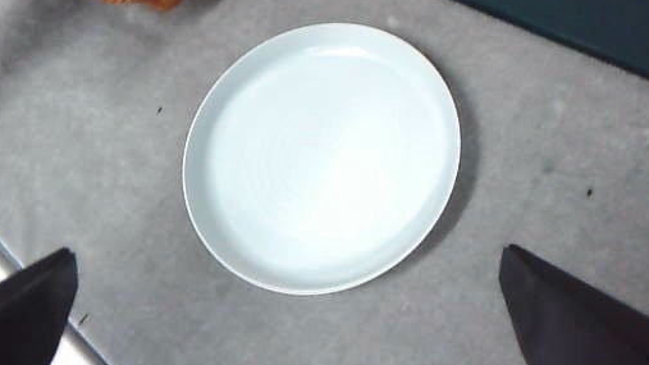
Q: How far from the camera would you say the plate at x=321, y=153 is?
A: I'd say 38.4 centimetres.
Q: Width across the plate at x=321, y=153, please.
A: Approximately 18.3 centimetres.
